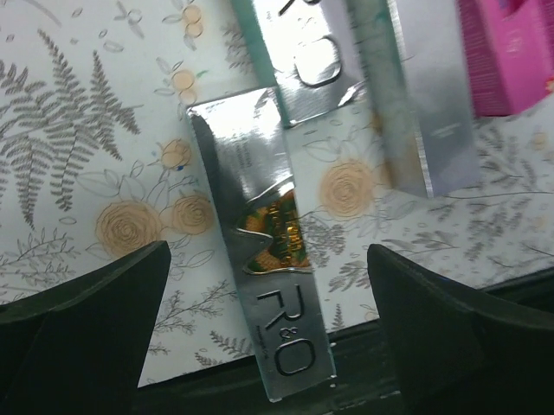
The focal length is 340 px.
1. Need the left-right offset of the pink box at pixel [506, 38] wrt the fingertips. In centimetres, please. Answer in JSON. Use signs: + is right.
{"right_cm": 14.2}
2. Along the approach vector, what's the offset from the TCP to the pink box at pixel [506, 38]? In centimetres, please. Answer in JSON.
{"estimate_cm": 12.6}
